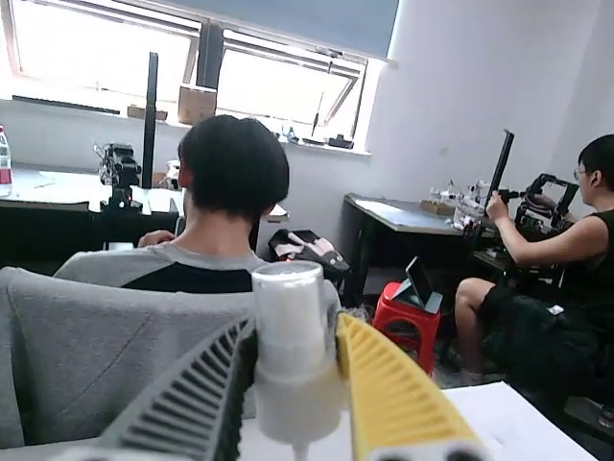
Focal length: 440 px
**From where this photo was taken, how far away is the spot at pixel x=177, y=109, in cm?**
The spot at pixel x=177, y=109 sits about 188.6cm away.

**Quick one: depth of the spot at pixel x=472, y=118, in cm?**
I'd estimate 237.6cm.

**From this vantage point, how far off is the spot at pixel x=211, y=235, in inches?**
About 23.5in from the camera.

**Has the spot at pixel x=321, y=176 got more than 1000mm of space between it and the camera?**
Yes

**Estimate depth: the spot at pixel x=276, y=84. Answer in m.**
The spot at pixel x=276, y=84 sits about 2.066m away.

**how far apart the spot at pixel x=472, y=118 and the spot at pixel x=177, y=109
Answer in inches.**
It comes to 61.1in.

